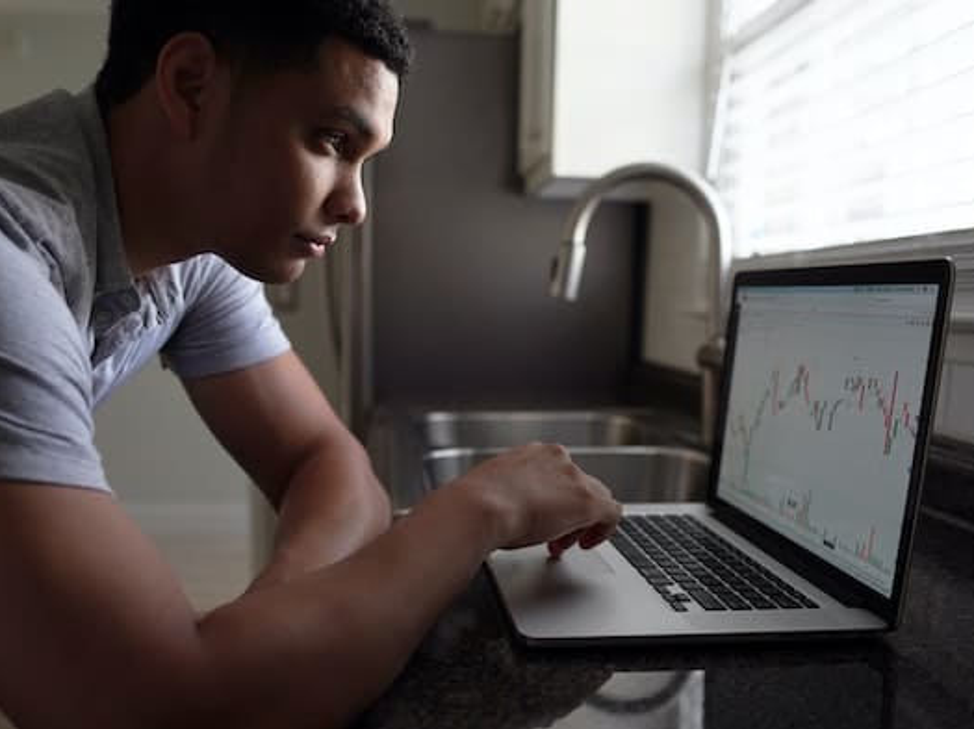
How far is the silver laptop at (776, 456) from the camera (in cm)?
63.8
